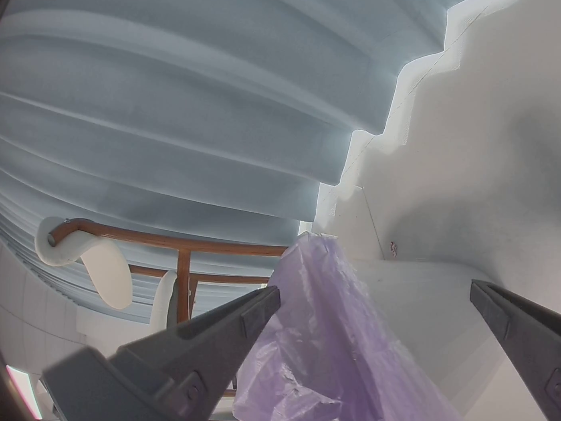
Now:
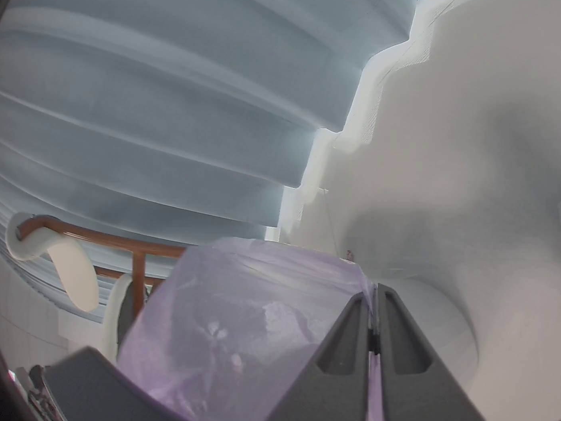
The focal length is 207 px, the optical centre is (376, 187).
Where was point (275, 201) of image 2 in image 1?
[312, 198]
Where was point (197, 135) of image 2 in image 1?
[241, 137]
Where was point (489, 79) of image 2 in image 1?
[519, 93]
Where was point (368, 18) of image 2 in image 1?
[406, 30]
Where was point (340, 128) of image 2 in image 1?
[381, 131]
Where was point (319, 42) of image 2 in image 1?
[358, 51]
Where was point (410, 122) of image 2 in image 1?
[447, 128]
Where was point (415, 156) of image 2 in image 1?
[454, 158]
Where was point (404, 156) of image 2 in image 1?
[443, 158]
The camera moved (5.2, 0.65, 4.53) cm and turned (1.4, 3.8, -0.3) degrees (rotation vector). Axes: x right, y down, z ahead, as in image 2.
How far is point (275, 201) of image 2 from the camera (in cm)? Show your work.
Match in image 1: (312, 198)
Lens distortion: too large to triangulate
Depth by eye ≈ 59.0 cm
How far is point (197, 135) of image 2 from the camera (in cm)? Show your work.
Match in image 1: (241, 137)
Lens distortion: too large to triangulate
Depth by eye ≈ 35.3 cm
